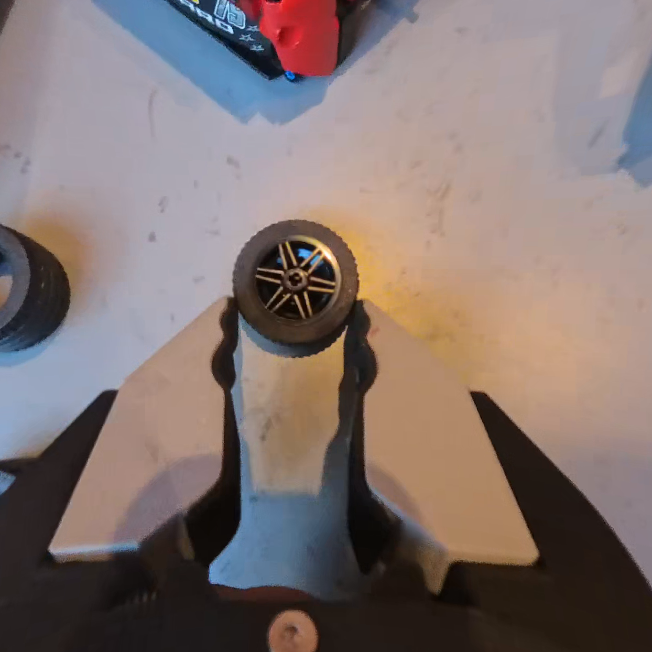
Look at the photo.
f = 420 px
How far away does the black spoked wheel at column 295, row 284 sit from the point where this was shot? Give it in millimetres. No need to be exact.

144

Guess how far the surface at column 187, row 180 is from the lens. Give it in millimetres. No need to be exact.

163

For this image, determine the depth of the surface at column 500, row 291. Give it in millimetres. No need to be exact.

160

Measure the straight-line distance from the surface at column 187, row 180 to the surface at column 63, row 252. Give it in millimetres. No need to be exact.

55

